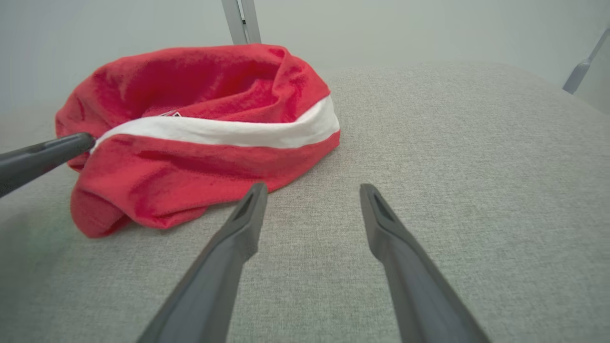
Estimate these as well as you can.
Does the point at (458, 15) or the garment near (200, 128) sit farther from the camera? Reply in plain English.

The point at (458, 15) is farther.

Does the point at (492, 246) or the point at (467, 116) sit farther from the camera? Reply in plain English.

The point at (467, 116) is farther.

Does the point at (146, 304) or the point at (176, 105) sit farther from the camera? Reply in plain English.

The point at (176, 105) is farther.

Work out how far the point at (269, 155) is from the camera's viewpoint. Reply in plain English.

It's about 16.9 cm away.

Say the depth of the point at (299, 135). Reply in plain English.

The camera is 16.8 cm from the point at (299, 135).

Estimate the real-world distance between the point at (467, 116) and the garment near (200, 128). Reply in plain English.

~25.5 cm

